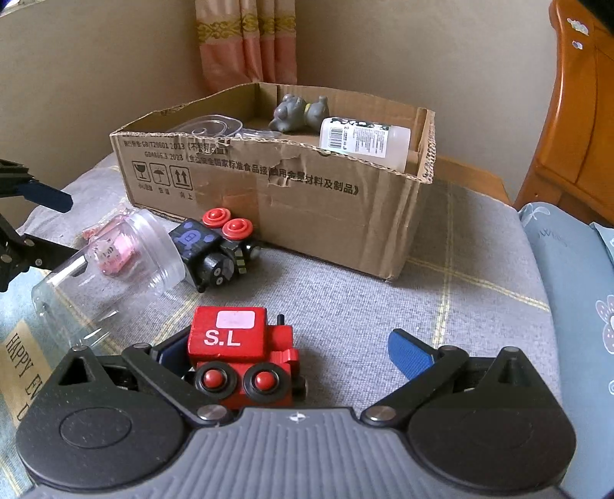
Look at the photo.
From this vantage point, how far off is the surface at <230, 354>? The surface at <230, 354> sits about 114 mm away.
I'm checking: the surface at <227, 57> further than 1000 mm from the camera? no
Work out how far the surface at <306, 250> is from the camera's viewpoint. 188 mm from the camera.
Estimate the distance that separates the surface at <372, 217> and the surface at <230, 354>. ~101 mm
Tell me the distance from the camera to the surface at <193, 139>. The depth is 164 mm.
